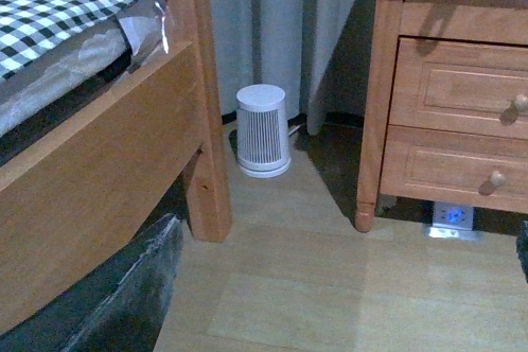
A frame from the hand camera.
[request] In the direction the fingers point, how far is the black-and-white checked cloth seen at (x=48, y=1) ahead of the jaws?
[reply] 30.6 cm
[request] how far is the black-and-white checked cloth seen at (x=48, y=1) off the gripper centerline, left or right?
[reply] Left by 24.0 cm
